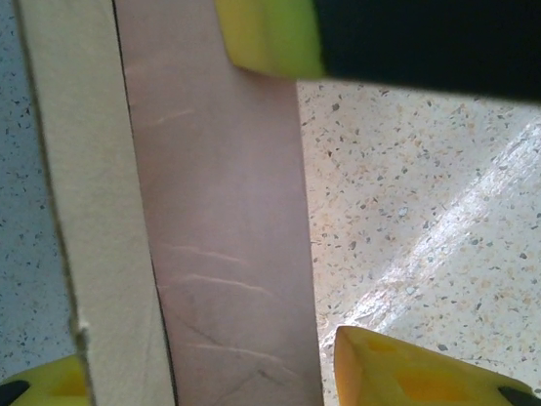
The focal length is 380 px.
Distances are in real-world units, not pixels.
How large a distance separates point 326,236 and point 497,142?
9.5 cm

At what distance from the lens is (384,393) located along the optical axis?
0.061 meters

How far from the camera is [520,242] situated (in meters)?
0.193

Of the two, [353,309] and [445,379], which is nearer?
[445,379]

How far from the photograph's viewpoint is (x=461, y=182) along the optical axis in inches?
7.51

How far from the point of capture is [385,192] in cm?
19.4

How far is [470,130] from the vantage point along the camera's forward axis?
0.187 m

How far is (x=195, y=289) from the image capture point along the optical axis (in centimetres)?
7.3

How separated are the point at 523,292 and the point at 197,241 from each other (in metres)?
0.193

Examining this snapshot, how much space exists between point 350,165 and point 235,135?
13.1 centimetres

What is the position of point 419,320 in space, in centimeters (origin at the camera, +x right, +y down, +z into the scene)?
(7.8, 6.2, 20.1)

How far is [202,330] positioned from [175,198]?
0.087ft

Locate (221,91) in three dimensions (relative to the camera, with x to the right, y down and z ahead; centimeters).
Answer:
(-0.9, -2.0, 6.8)

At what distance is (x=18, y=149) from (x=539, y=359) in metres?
0.299

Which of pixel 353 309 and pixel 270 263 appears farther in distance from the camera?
pixel 353 309

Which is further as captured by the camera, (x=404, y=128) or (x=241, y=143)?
(x=404, y=128)

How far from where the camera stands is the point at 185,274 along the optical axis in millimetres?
72

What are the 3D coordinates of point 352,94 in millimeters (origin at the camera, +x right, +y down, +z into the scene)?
(40, -53, 188)

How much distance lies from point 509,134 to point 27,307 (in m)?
0.274

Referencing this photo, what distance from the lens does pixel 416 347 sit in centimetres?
7.6

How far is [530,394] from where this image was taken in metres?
0.063
